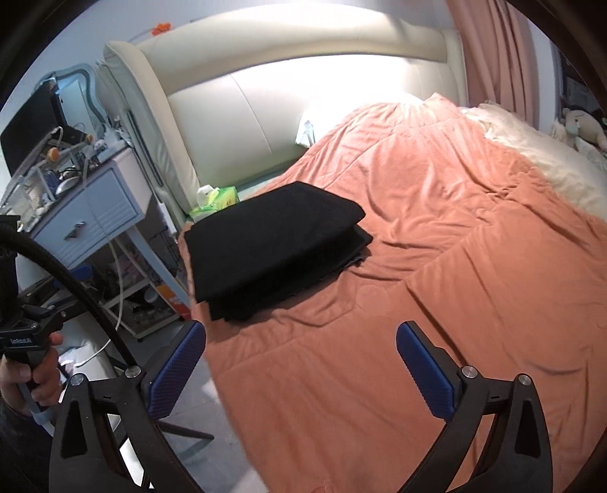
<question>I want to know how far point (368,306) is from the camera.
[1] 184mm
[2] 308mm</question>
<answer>2</answer>
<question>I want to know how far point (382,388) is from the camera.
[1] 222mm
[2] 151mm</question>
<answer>1</answer>
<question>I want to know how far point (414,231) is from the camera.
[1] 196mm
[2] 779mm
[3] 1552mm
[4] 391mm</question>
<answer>4</answer>
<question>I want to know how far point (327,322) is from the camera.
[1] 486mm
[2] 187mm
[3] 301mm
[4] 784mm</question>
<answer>3</answer>
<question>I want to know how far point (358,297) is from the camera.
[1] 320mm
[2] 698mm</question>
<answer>1</answer>
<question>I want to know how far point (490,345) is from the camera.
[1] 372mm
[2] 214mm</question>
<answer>2</answer>
